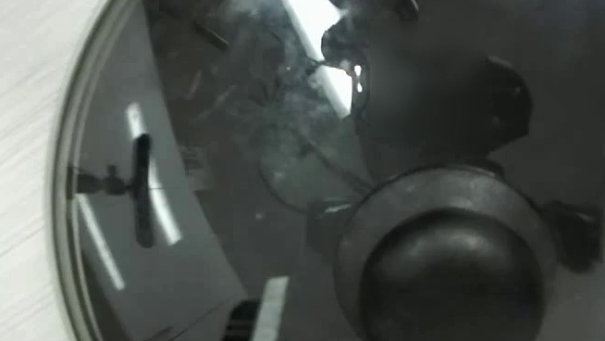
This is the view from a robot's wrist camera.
Checking: how far is the surface at (x=495, y=256) from my camera right now? Give it in centimetres. A rough figure will do. Tell me briefly. About 17 centimeters.
Estimate how far from the lens the surface at (x=456, y=221) is. Give it in centimetres. A rough figure will do. Tell me briefly. Approximately 17 centimeters.
Estimate the real-world distance between the surface at (x=495, y=256) and the surface at (x=1, y=193). Give it in centimetres. A rough figure will do. Tell me briefly. roughly 26 centimeters
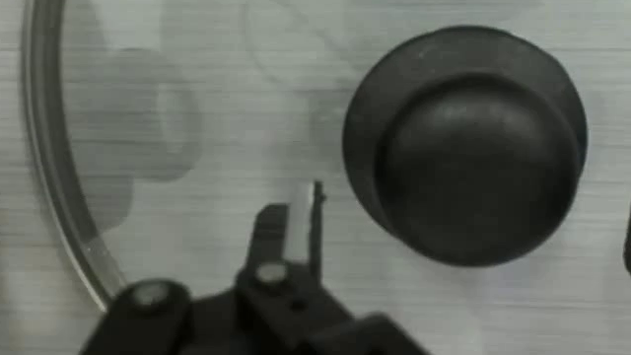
Checking: how far is the surface at (x=614, y=92) from my camera right now? Give it in centimetres. A rough figure will do. Tell me briefly. About 21 centimeters.
Estimate how far from the lens the surface at (x=567, y=246) is. Give it in centimetres. A rough figure will do. Tell me briefly. Approximately 22 centimeters.
Estimate the real-world distance between the surface at (x=463, y=20) and the surface at (x=614, y=92). Give it in centimetres. A rough figure will do. Tell me briefly. roughly 5 centimeters
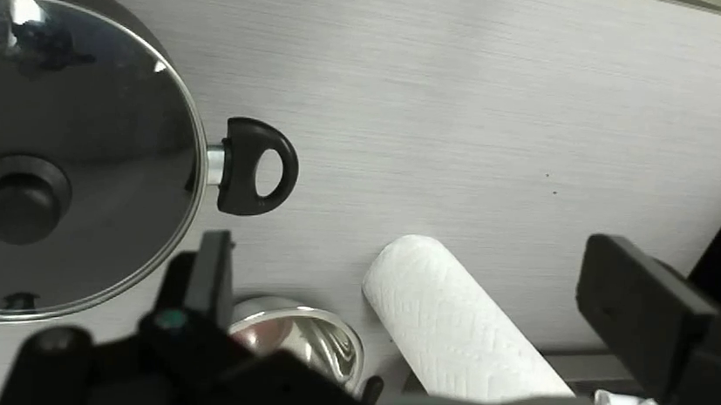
Checking: how far is the surface at (x=218, y=90) from my camera right now? Give it in centimetres. A rough figure will do. Tell me briefly. About 54 centimeters.
Estimate how far from the lens the surface at (x=142, y=185) is. Give it in centimetres. A rough figure will do. Tell me briefly. Approximately 45 centimeters.
Estimate the real-world distance between the surface at (x=468, y=109) and the surface at (x=677, y=57). Give it in centimetres. A rough figure will do. Tell me briefly. roughly 24 centimeters
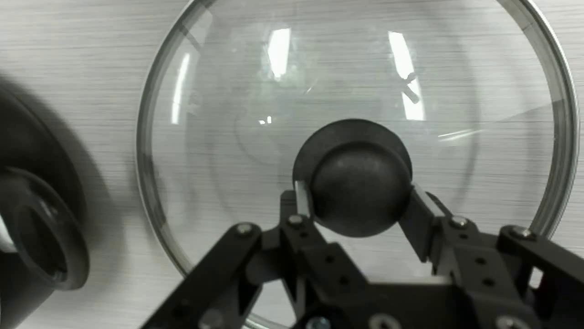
Checking: how far is the surface at (x=66, y=44) from my camera right now? Give it in centimetres. A rough figure will do. Tell me briefly. About 26 centimeters.
Estimate how far from the lens the surface at (x=280, y=106) is. Give it in centimetres. A rough figure will do. Tell me briefly. Approximately 25 centimeters.
Estimate the real-world distance between the surface at (x=333, y=67) and the surface at (x=167, y=155). Give it in centimetres. A rough figure will do. Tell me briefly. roughly 15 centimeters
